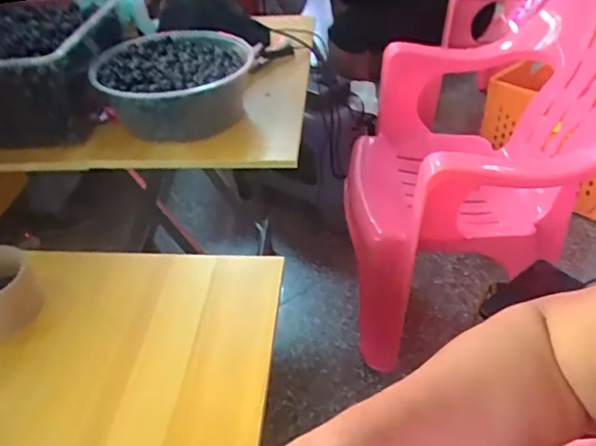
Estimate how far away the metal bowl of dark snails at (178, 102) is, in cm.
84.9
